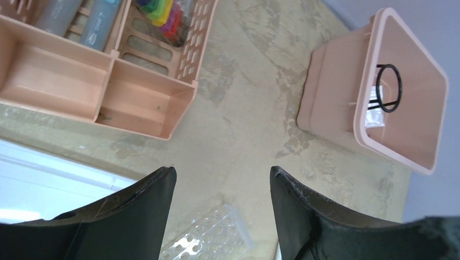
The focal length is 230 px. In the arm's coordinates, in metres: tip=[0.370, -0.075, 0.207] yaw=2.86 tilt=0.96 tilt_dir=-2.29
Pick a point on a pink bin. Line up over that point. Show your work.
Pink bin: at (330, 116)
Going straight down, the gripper lands at: (151, 150)
Error right in the image ≈ 0.256 m
Error up in the image ≈ 0.051 m
Image right, in the arm's axes = (cos(yaw), sin(yaw)) = (cos(2.86), sin(2.86)) = (-0.961, 0.278)
Image up, in the arm's axes = (-sin(yaw), cos(yaw)) = (-0.278, -0.961)
Move = error right × image right + error up × image up = 0.256 × (-0.961, 0.278) + 0.051 × (-0.278, -0.961) = (-0.260, 0.022) m
Target = tip + move = (0.370, -0.075) + (-0.260, 0.022) = (0.110, -0.053) m
Length of the move = √((-0.260)² + 0.022²) = 0.261 m
Already lined up (within 0.02 m)? 0.261 ≥ 0.02, so no
